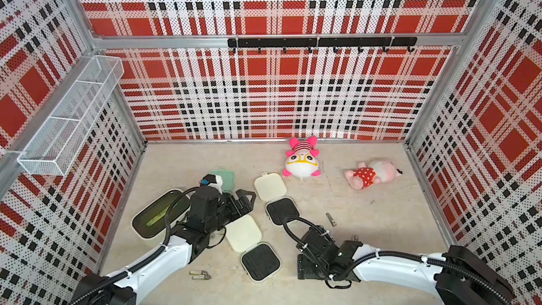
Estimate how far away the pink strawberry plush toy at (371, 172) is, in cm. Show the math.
True span ≈ 18.8 cm
Edge pixels: (348, 180), (394, 165)
Apparent span = √((394 - 348)² + (180 - 165)²) = 48 px
Focal length ≈ 280 px
Depth = focal length × true span / apparent span = 280 × 18.8 / 48 = 109.7 cm
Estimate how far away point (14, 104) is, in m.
0.650
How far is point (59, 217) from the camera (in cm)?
78.5
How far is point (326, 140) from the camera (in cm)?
129.5
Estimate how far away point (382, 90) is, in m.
1.093
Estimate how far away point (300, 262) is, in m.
0.802
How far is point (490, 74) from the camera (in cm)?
84.0
